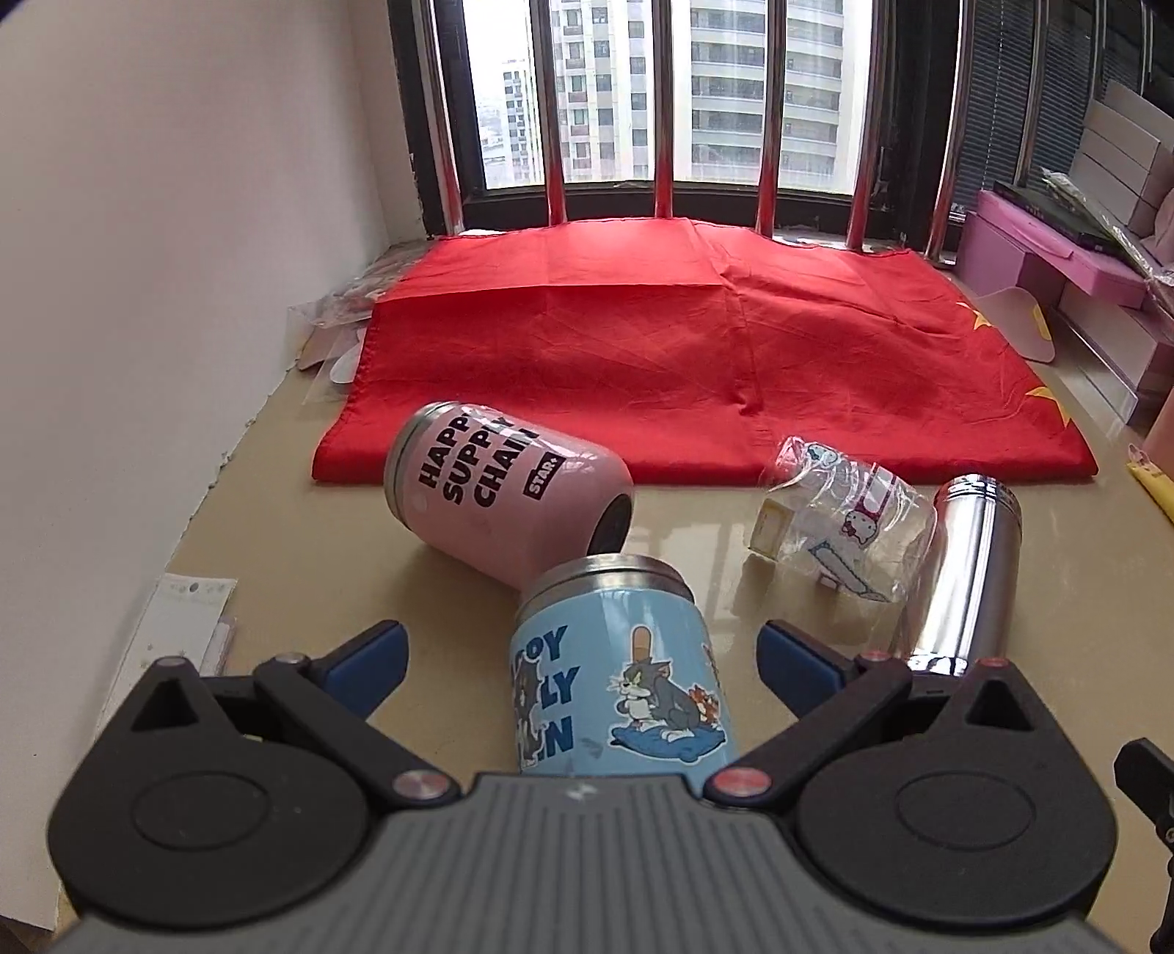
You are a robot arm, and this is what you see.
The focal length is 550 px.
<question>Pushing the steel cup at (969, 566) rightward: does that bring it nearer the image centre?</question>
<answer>No.</answer>
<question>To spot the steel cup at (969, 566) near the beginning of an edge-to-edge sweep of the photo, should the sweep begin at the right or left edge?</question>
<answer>Right.</answer>
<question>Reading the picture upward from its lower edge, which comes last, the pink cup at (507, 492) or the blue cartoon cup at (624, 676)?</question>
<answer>The pink cup.</answer>
